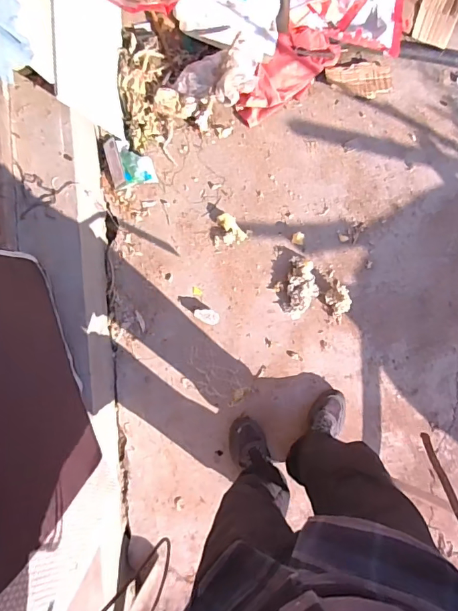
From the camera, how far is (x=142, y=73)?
1289mm

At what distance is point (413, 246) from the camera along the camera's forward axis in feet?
4.376

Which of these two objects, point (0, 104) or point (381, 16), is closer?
point (0, 104)

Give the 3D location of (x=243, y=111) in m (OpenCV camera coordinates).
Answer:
(0.046, -0.571, 1.304)

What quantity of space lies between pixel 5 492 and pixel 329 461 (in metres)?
0.527

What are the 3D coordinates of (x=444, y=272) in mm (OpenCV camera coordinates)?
(675, -102, 1340)

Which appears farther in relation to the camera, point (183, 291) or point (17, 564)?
point (183, 291)

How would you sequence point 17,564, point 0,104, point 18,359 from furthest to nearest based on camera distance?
point 0,104
point 18,359
point 17,564

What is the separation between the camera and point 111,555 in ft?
3.782

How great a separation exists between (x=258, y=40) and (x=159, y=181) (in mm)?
483

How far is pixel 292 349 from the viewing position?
52.31 inches

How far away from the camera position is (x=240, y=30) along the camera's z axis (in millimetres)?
1231

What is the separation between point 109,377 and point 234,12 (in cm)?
104.8

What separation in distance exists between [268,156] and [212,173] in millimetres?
174

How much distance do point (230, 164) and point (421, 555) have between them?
1098 millimetres

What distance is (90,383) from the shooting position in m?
1.109

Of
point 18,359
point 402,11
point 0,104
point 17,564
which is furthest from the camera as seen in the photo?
point 402,11

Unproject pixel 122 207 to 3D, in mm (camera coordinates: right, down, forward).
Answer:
(-298, -279, 1297)

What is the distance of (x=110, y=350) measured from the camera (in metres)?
1.276

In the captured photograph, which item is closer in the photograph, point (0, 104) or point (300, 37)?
point (0, 104)

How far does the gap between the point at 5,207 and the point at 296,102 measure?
844 mm

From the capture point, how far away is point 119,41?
1285mm

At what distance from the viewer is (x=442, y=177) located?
1.328 metres
